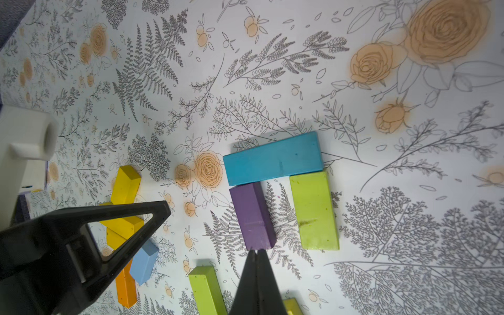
<question>What gripper opening do I need for the light blue block at [289, 156]? Roughly is fine. Tell me briefly.</question>
<answer>Best guess: 0.03 m.</answer>
<question>Kindly provide the distance between the light blue block at [289, 156] and the purple block at [252, 213]. Roughly is fine. Tell me briefly.</question>
<answer>The distance is about 0.06 m.</answer>
<question>What's the end-to-end length of the light blue block at [289, 156]? Roughly is fine. Tell me briefly.</question>
<answer>Approximately 0.09 m.</answer>
<question>Who's closer to the camera, the purple block at [252, 213] or the long yellow block at [128, 178]? Tell me briefly.</question>
<answer>Going with the purple block.</answer>
